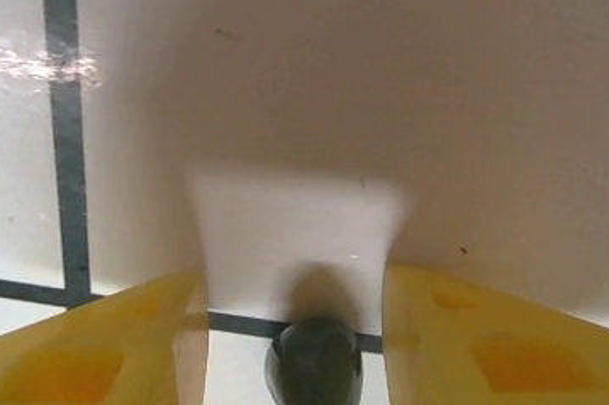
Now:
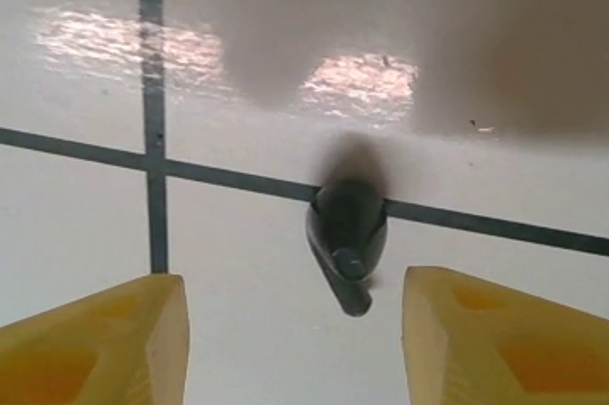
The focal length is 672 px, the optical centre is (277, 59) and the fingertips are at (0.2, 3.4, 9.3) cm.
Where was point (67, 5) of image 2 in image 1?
out of view
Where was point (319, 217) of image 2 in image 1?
[283, 364]
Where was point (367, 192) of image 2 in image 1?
[338, 334]
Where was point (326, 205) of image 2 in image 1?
[291, 351]
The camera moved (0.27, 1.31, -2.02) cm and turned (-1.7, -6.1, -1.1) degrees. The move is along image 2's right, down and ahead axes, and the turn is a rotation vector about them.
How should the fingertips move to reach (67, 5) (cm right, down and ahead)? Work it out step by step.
Match in image 1: out of view, so can't triangulate
Depth ≈ 11.0 cm
Right of the camera = (x - centre x) * depth / focal length = (67 - 277) * 11.0 / 672 = -3.4 cm
Down from the camera = (y - centre y) * depth / focal length = (5 - 59) * 11.0 / 672 = -0.9 cm
From the fingertips = (right, down, depth) - fingertips = (-3.4, -0.9, 11.0) - (0.2, 3.4, 9.3) = (-3.6, -4.3, 1.7) cm
Between the fingers? no
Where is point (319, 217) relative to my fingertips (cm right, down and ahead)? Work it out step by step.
Match in image 1: (283, 364)
Lens distortion: small
With the camera's turn undone = (283, 364) rotated by (1.7, 6.1, 1.1) degrees = (349, 343)
Disparity in y = 343 - 217 = 126 px
Pixels from centre = 343 - 59 = 284 px
Depth = (focal length * move down - pixels from centre * move ahead) / disparity = (672 * 1.31 - 284 * (-2.02)) / 126 = (880.32 - (-573.68)) / 126 = 1454 / 126 = 11.5 cm
Right of the camera = (x - centre x) * depth / focal length = (319 - 277) * 11.5 / 672 = 0.7 cm
Down from the camera = (y - centre y) * depth / focal length = (217 - 59) * 11.5 / 672 = 2.7 cm
From the fingertips = (right, down, depth) - fingertips = (0.7, 2.7, 11.5) - (0.2, 3.4, 9.3) = (0.5, -0.7, 2.2) cm
Between the fingers? no
